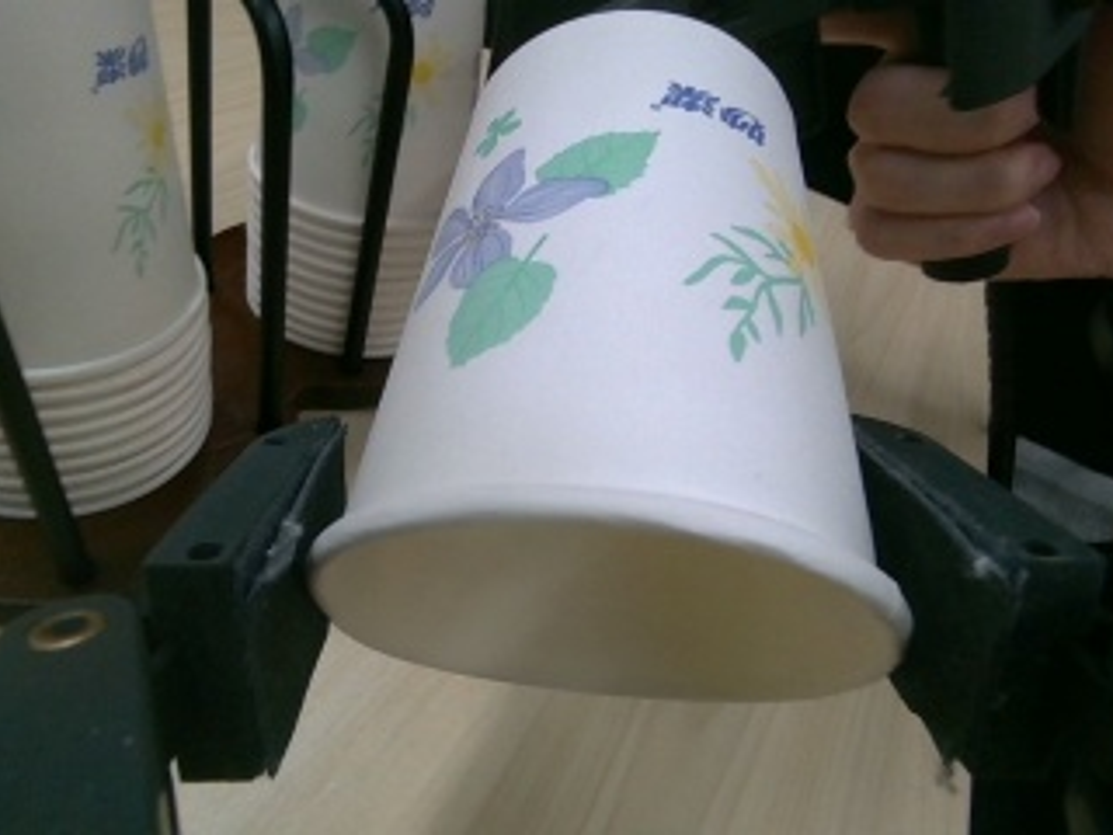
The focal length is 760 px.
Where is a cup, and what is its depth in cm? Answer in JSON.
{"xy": [627, 367], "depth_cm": 5.9}
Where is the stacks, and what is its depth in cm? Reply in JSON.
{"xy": [19, 245], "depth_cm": 13.8}
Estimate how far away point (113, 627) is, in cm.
6.1
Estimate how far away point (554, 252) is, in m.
0.07
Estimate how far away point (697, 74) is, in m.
0.09
